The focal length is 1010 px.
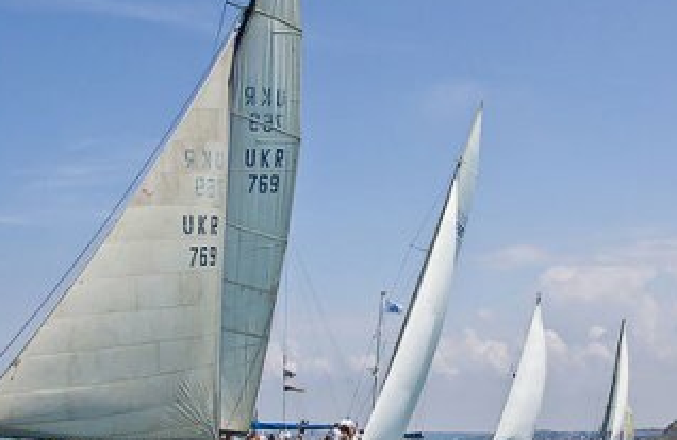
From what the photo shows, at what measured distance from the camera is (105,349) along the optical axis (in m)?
34.4

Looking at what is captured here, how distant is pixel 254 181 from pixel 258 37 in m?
5.35

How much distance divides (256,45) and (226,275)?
28.3ft

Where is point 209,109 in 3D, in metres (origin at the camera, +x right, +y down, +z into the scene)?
(-4.57, -3.95, 36.76)

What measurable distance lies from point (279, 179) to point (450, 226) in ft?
37.6

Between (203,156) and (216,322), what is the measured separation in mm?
6034

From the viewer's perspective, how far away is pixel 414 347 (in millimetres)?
45524

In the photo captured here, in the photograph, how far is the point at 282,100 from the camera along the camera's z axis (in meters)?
38.6

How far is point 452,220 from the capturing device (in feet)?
156

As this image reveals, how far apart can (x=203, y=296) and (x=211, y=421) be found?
15.8 feet

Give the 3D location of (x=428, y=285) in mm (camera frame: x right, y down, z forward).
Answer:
(4177, 3041, 46239)

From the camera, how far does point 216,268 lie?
121ft

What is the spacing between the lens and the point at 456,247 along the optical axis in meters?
47.6

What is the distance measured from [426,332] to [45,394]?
18255mm

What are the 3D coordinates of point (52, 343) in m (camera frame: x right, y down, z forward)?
(-9.33, 4.06, 33.83)

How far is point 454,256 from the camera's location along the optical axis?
47.4 m

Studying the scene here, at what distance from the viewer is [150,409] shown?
35835 millimetres

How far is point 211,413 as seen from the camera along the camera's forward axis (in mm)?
37444
